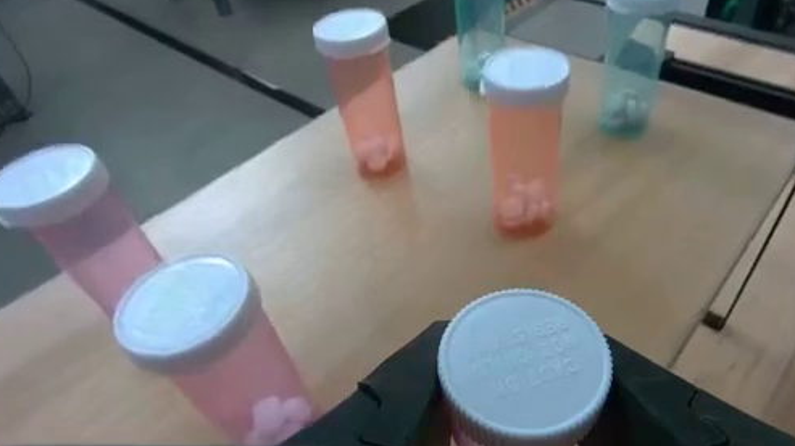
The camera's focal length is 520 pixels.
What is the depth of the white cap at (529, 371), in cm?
8.0
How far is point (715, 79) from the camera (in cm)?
49.2
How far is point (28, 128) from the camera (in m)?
2.117
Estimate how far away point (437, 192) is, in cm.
21.1
